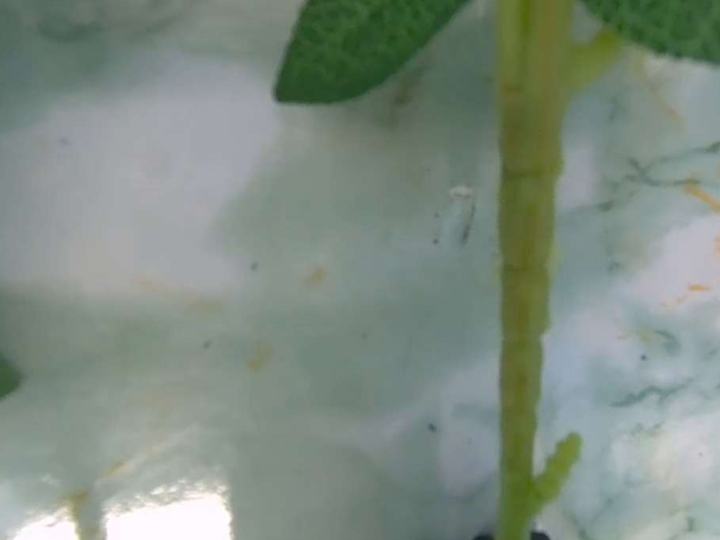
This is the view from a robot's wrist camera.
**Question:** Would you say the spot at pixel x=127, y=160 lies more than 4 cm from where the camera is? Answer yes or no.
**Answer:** yes

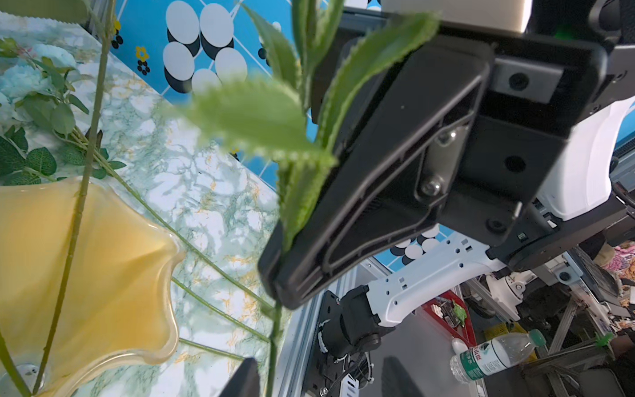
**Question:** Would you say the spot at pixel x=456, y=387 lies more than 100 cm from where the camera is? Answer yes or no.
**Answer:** no

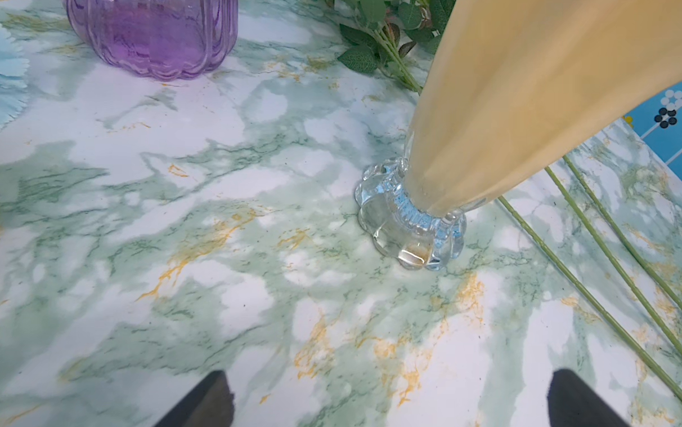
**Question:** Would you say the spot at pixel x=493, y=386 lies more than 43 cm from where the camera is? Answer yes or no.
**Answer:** no

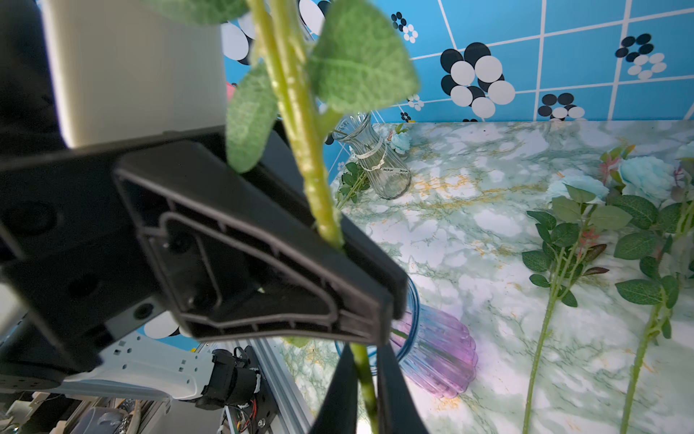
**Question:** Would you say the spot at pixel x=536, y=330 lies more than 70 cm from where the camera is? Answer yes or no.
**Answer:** no

